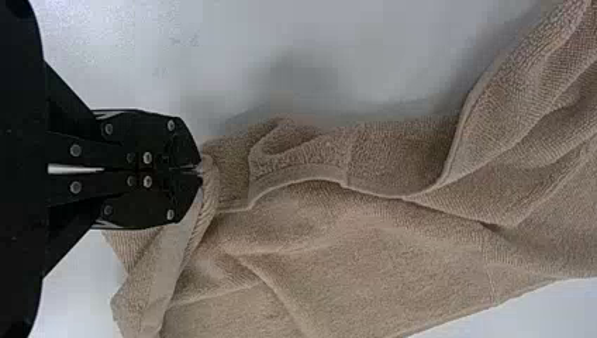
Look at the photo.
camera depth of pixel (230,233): 23.9 centimeters.
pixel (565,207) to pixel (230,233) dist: 28.0 centimeters.
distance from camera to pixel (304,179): 20.3 centimeters.
